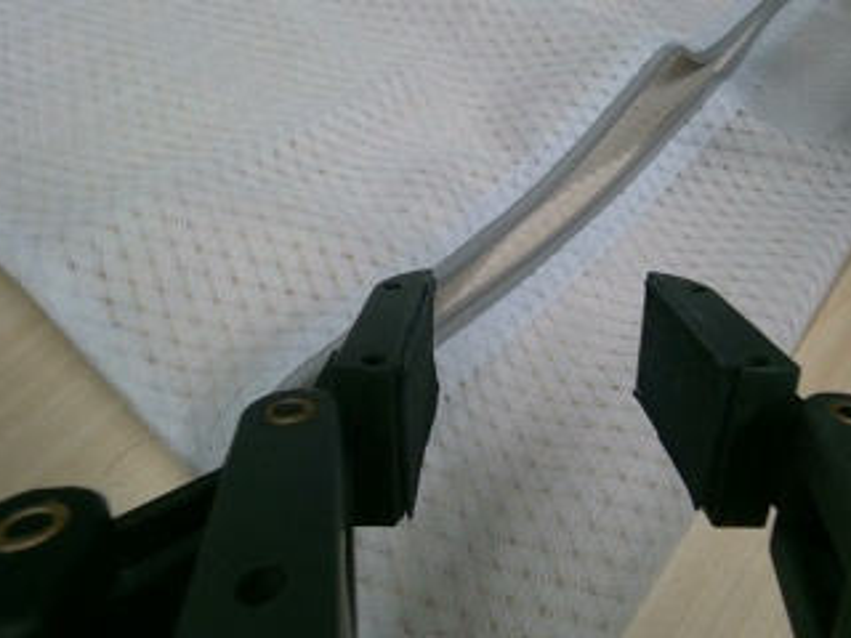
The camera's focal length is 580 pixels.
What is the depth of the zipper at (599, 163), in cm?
19.9
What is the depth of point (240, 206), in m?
0.165
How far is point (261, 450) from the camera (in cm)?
6.7
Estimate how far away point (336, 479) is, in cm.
6.3
